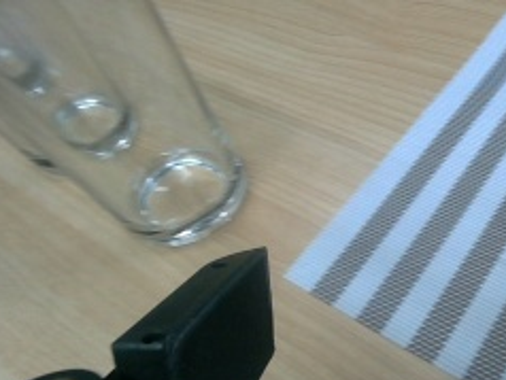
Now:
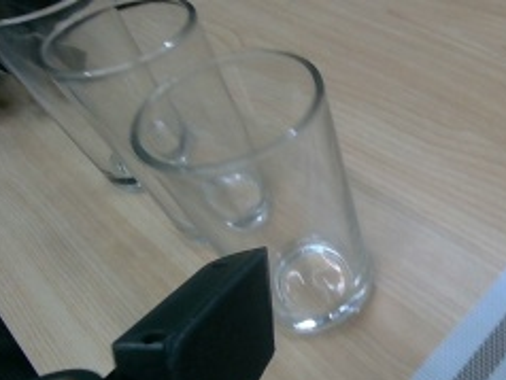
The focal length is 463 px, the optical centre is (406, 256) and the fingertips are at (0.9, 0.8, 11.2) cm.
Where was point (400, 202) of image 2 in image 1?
[277, 110]
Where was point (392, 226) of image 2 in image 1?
[268, 133]
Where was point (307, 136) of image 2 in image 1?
out of view
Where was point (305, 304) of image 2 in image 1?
[172, 217]
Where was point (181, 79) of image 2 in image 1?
out of view
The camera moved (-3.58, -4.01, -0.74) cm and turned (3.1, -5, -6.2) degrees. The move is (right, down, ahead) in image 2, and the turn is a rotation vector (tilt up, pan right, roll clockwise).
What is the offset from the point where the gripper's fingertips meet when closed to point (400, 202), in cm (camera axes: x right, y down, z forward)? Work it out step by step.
Match in image 1: (277, 110)
Lens distortion: small
Without the rotation = (277, 110) rotated by (-3.1, 5, 6.2) degrees = (336, 129)
Disparity in y = 129 − 202 = -73 px
Pixels from centre = 129 − 256 = -127 px
Depth = (focal length × move down − pixels from centre × move ahead) / disparity = (463 × (-4.01) − (-127) × (-0.74)) / (-73) = (-1856.63 − 93.98) / (-73) = -1950.61 / (-73) = 26.7 cm
Right of the camera = (x − centre x) × depth / focal length = (400 − 406) × 26.7 / 463 = -0.3 cm
Down from the camera = (y − centre y) × depth / focal length = (202 − 256) × 26.7 / 463 = -3.1 cm
From the fingertips = (right, down, depth) − fingertips = (-0.3, -3.1, 26.7) − (0.9, 0.8, 11.2) = (-1.2, -3.9, 15.5) cm
Would the fingertips close on that exact spot? no
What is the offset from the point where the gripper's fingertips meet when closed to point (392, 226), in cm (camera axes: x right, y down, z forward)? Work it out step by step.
Match in image 1: (268, 133)
Lens distortion: small
Without the rotation = (268, 133) rotated by (-3.1, 5, 6.2) degrees = (325, 150)
Disparity in y = 150 − 226 = -76 px
Pixels from centre = 150 − 256 = -106 px
Depth = (focal length × move down − pixels from centre × move ahead) / disparity = (463 × (-4.01) − (-106) × (-0.74)) / (-76) = (-1856.63 − 78.44) / (-76) = -1935.07 / (-76) = 25.5 cm
Right of the camera = (x − centre x) × depth / focal length = (392 − 406) × 25.5 / 463 = -0.8 cm
Down from the camera = (y − centre y) × depth / focal length = (226 − 256) × 25.5 / 463 = -1.7 cm
From the fingertips = (right, down, depth) − fingertips = (-0.8, -1.7, 25.5) − (0.9, 0.8, 11.2) = (-1.7, -2.5, 14.3) cm
Would the fingertips close on that exact spot? no
